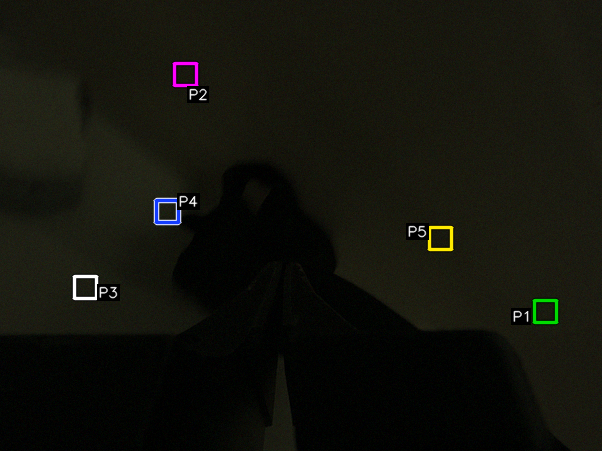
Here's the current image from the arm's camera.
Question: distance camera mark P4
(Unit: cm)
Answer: 55.0

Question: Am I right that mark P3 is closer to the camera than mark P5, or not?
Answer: yes

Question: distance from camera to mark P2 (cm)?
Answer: 53.2

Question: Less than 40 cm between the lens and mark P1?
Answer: no

